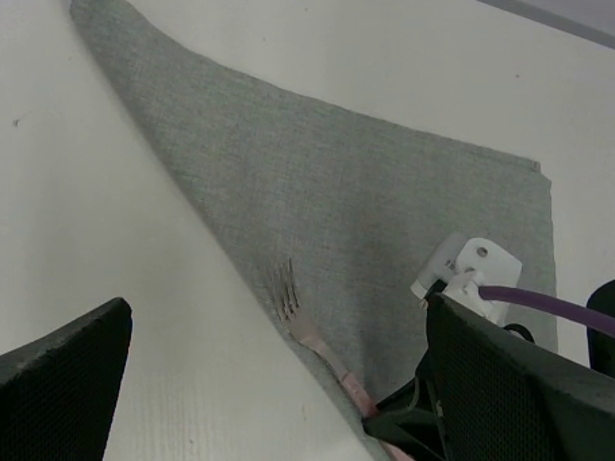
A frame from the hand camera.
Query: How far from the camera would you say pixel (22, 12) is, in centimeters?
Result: 33.6 cm.
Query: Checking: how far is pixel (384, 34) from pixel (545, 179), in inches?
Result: 9.2 in.
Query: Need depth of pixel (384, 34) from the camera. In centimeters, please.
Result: 49.7 cm.
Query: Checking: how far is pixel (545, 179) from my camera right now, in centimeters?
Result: 57.4 cm.
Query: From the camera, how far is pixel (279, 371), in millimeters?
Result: 379 mm.
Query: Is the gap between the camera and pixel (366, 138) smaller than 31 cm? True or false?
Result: False.
